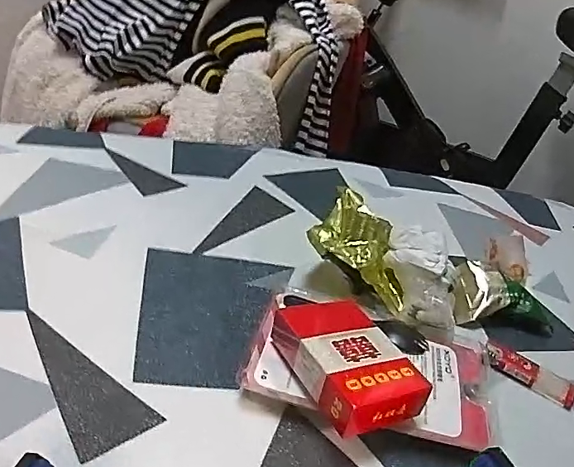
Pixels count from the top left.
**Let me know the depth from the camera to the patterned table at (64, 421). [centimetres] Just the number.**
24.3

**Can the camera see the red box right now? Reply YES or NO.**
YES

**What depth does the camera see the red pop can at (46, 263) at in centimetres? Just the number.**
Not found

